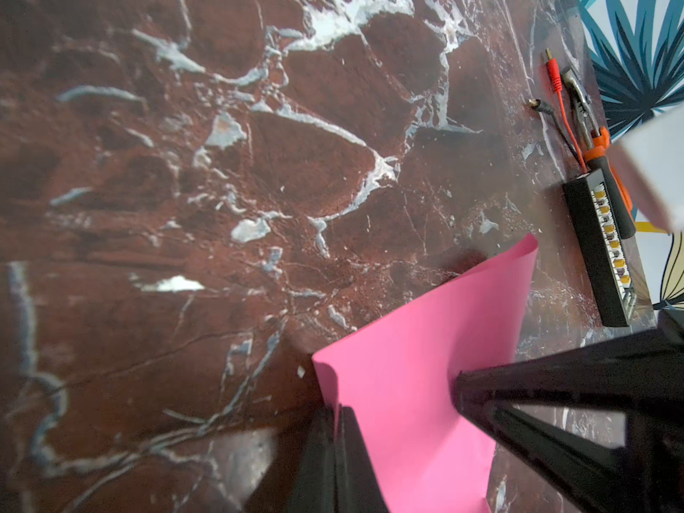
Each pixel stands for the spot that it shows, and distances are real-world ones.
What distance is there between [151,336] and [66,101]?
61 millimetres

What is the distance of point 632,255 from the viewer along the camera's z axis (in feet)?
1.439

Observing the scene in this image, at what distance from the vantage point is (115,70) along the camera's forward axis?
7.8 centimetres

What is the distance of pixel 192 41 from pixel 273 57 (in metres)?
0.030

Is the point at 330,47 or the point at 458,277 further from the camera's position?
the point at 458,277

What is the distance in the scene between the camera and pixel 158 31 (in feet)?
0.284

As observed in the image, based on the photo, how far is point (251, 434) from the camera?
0.280ft

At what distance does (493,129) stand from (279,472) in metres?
0.242

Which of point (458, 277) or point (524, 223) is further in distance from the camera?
point (524, 223)

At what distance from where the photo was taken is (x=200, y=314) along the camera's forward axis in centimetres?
8.2

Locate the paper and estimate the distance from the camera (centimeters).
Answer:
(403, 378), 12.2 centimeters

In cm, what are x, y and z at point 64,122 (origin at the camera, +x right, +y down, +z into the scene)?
(-7.0, -3.2, 7.0)

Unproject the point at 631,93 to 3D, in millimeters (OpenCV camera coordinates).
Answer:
(483, -255, 495)

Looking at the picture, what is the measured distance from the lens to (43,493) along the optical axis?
5.9 centimetres

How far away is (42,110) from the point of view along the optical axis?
0.068 m

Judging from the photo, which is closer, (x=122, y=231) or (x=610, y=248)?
(x=122, y=231)

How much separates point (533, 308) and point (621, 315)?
0.510ft

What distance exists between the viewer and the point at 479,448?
0.477 feet
